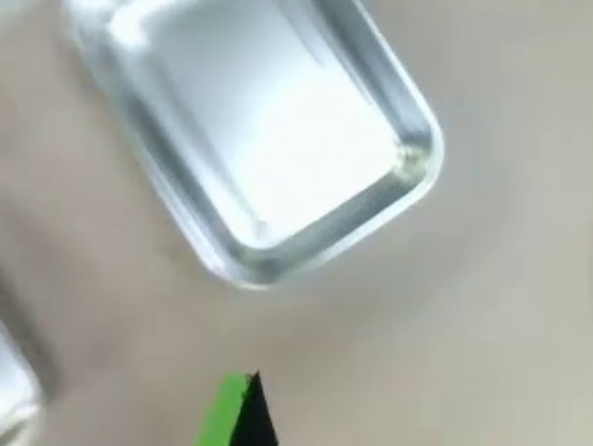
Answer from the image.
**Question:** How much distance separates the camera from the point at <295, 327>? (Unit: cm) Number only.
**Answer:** 37.5

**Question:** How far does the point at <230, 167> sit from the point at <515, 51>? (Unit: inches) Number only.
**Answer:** 7.0

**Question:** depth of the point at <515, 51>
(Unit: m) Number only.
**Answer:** 0.371

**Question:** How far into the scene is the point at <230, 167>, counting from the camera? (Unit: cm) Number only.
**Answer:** 36.8

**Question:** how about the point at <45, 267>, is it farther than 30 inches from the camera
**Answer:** No.

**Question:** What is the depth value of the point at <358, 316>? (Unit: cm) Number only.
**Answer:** 37.5

